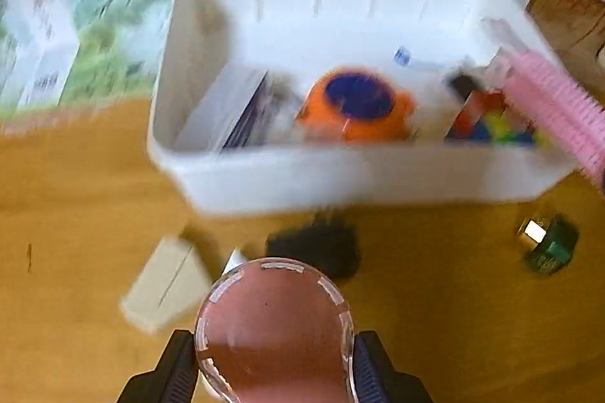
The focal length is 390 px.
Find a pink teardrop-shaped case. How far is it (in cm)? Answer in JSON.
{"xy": [272, 325], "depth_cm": 10.7}
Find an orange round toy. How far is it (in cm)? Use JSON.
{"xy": [353, 106], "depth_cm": 26.9}
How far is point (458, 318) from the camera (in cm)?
24.4
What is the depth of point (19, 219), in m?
0.281
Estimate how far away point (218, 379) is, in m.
0.104
